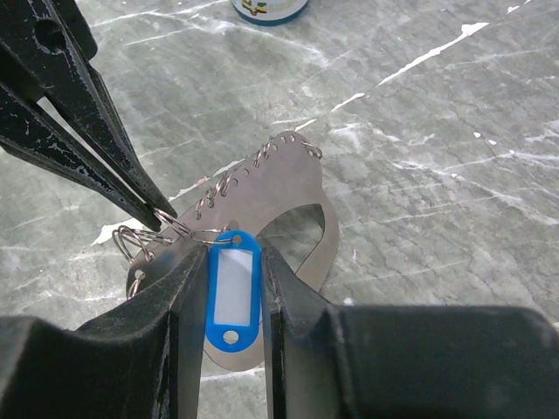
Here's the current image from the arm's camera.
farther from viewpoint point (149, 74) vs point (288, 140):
point (149, 74)
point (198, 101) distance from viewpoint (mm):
276
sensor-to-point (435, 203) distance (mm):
247
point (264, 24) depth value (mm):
297
